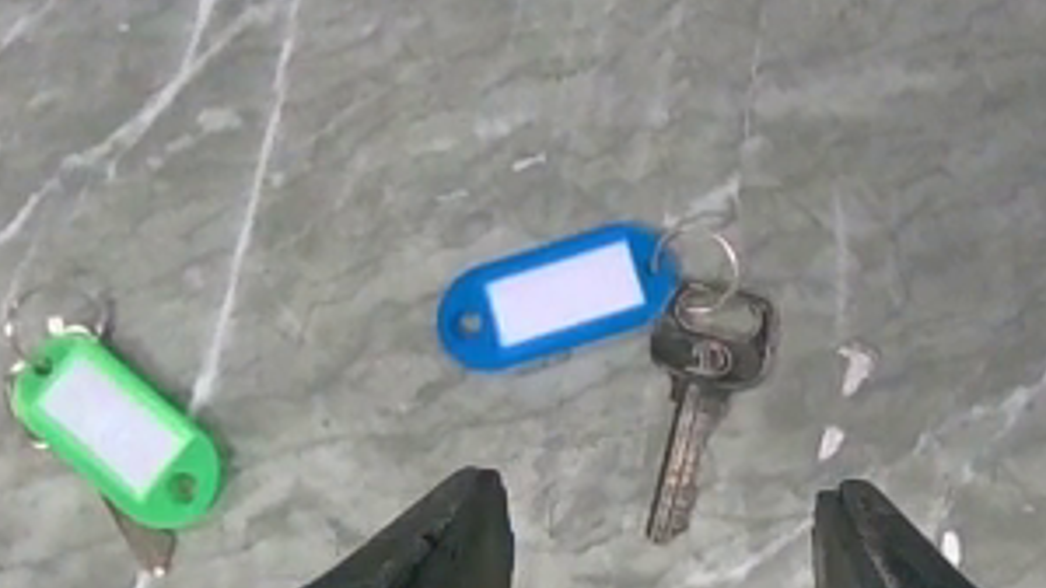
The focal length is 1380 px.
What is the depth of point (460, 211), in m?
0.283
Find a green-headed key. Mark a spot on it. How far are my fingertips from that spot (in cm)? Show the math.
Where the fingertips would meet: pixel (686, 492), depth ≈ 14.9 cm
Green-headed key: pixel (120, 428), depth ≈ 27.5 cm
Ahead = object depth - fingertip depth = 27.5 - 14.9 = 12.6 cm
Right of the fingertips ≈ -11.6 cm
Down from the fingertips ≈ 0.2 cm
Straight-line distance = √(ahead² + right² + down²) = √(12.6² + (-11.6)² + 0.2²) = 17.1 cm
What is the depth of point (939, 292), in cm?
27.7
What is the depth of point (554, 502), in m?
0.274
